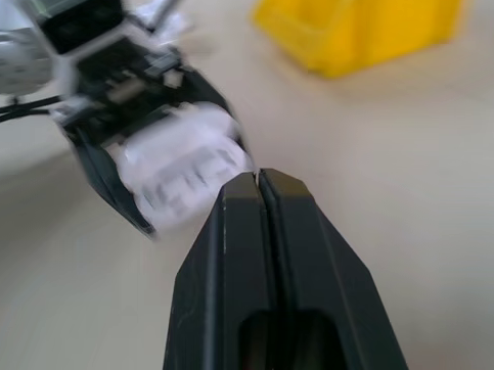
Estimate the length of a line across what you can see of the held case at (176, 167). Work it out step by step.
True size: about 5.4 cm
Edge pixels: (132, 194), (239, 132)
Size in pixels = sqrt((239 - 132)^2 + (194 - 132)^2) = 124 px
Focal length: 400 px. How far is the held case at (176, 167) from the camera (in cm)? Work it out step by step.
Distance from the camera = focal length * true size / size in pixels = 400 * 5.4 / 124 = 17.4 cm
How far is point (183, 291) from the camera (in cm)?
6.2
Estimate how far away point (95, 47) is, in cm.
20.3
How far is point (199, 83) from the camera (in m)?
0.217
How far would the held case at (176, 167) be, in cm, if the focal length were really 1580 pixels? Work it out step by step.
Distance from the camera = focal length * true size / size in pixels = 1580 * 5.4 / 124 = 68.8 cm
